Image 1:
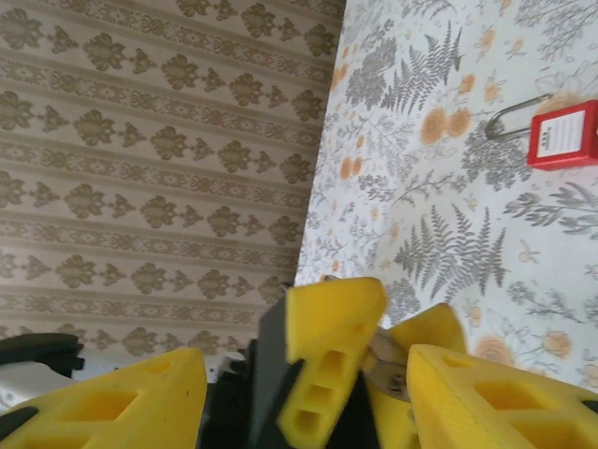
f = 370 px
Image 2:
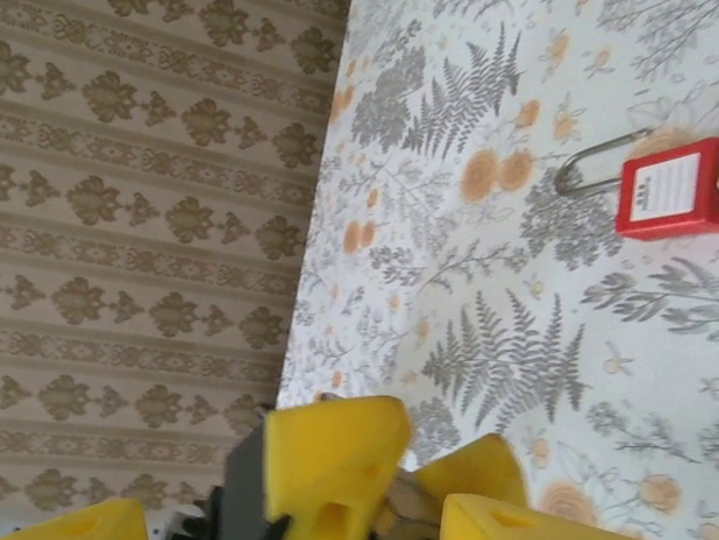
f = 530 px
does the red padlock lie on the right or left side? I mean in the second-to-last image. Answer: right
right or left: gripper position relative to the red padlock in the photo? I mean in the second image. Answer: left
